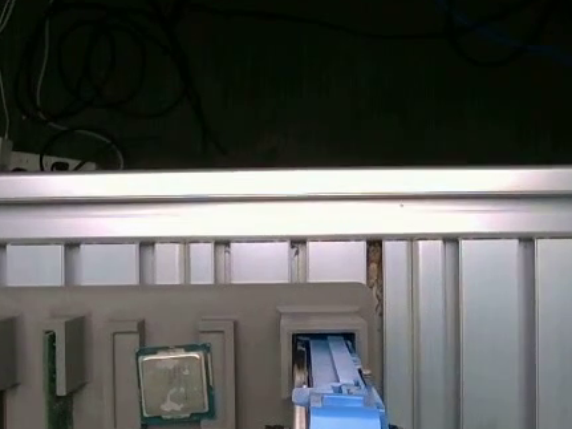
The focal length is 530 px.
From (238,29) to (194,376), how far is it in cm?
101.2

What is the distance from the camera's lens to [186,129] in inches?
44.93

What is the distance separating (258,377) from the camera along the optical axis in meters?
0.26

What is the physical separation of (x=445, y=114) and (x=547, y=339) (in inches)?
36.33

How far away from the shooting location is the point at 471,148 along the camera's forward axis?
44.17 inches

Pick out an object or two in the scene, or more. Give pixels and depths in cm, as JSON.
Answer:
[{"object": "processor chip", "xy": [175, 383], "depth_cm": 25.4}, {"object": "grey holder plate", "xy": [246, 303], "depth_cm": 26.7}]

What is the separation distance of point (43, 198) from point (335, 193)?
155 mm

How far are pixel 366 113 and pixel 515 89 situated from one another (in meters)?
0.32

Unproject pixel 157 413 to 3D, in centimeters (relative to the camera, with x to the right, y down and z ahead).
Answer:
(-6.3, 9.8, 25.4)

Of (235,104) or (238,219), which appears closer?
(238,219)

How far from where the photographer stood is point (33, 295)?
270 mm

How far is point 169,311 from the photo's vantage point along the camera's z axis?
0.27m

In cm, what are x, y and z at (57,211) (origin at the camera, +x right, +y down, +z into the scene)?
(-12.2, -0.1, 28.2)

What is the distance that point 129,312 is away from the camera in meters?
0.27

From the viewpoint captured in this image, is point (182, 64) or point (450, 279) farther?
point (182, 64)

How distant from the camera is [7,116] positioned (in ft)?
3.81

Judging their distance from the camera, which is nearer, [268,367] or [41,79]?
[268,367]

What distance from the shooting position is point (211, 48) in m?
1.15
